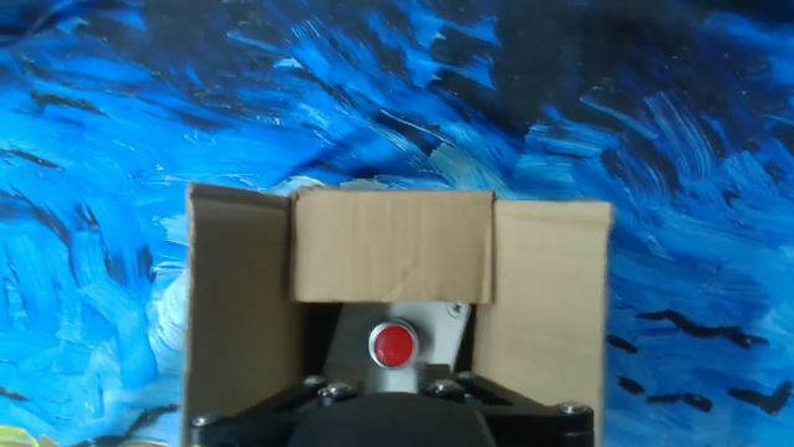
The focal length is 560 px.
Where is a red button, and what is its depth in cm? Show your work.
Position in the image: (395, 343)
Edge pixels: (393, 324), (393, 366)
Size in pixels = 366 - 324 = 42 px
Real size ~ 2.4 cm
Distance from the camera = focal length * real size / size in pixels = 560 * 2.4 / 42 = 32.0 cm
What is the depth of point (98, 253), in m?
0.422
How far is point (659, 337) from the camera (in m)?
0.412
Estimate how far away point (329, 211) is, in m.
0.290
